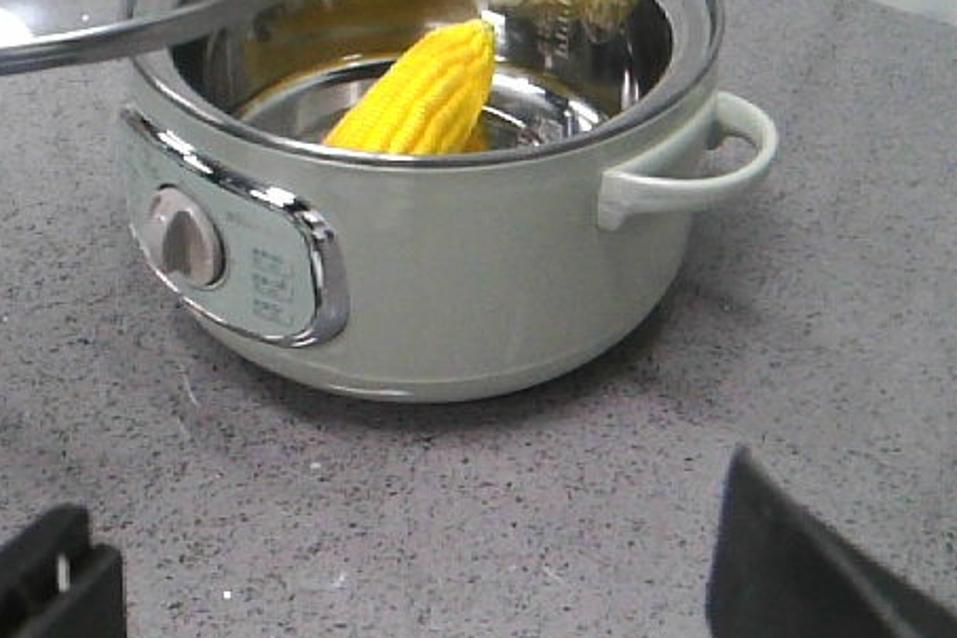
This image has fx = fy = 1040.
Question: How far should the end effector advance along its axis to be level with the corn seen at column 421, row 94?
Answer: 34.3 cm.

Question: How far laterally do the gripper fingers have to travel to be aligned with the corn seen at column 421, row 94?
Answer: Right: 0.7 cm.

